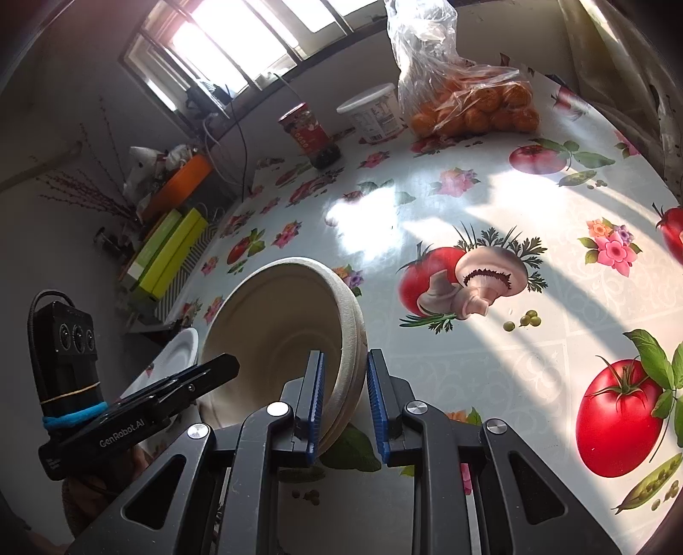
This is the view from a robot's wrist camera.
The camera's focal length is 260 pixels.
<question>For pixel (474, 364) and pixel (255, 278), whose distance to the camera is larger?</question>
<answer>pixel (255, 278)</answer>
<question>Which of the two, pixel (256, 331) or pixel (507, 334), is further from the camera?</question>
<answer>pixel (256, 331)</answer>
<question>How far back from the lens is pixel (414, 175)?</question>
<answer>0.296m</answer>
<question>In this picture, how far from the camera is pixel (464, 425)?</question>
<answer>0.072m</answer>
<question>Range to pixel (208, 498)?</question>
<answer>0.049m</answer>
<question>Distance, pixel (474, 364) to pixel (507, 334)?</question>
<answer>0.029m</answer>
